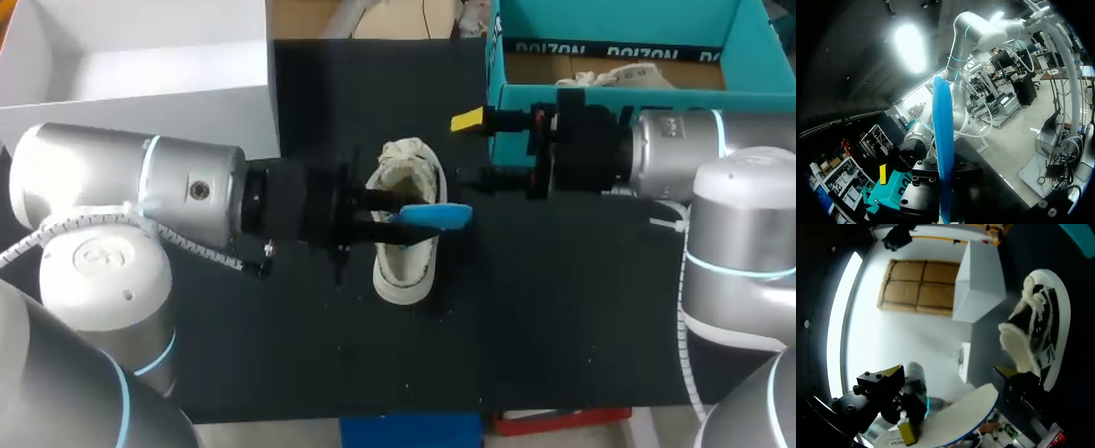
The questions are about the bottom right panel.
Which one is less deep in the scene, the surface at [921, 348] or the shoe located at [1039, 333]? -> The shoe located at [1039, 333].
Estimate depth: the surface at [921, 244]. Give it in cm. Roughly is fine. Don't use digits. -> One hundred sixty centimetres.
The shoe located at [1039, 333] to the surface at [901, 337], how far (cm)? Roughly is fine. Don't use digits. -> One hundred fifty-eight centimetres.
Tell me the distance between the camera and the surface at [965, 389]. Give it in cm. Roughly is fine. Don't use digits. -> One hundred fifty-seven centimetres.
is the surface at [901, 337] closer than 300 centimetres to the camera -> Yes.
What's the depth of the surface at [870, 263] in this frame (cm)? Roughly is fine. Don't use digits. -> One hundred fifty-six centimetres.
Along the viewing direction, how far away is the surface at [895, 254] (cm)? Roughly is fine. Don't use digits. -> One hundred fifty-nine centimetres.
